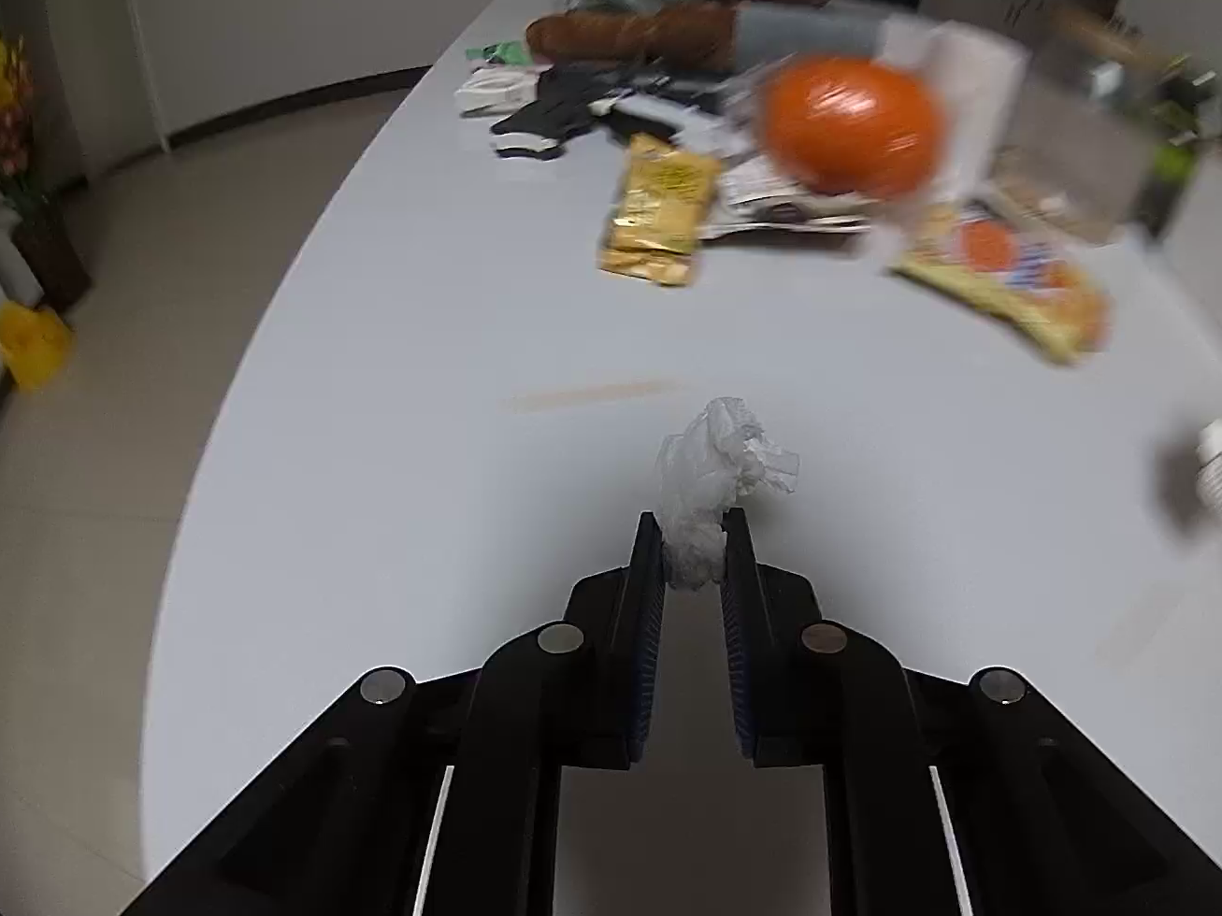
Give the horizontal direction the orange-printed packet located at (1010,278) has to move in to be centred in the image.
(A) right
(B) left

B

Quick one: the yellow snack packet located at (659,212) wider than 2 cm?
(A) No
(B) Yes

B

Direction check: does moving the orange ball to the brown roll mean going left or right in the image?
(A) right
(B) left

B

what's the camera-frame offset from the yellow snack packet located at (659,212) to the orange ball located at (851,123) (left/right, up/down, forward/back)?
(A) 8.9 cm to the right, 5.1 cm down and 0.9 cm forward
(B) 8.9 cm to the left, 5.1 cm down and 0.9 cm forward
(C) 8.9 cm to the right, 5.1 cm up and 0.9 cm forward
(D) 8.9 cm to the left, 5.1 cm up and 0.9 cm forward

C

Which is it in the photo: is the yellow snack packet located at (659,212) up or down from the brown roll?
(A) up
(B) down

B

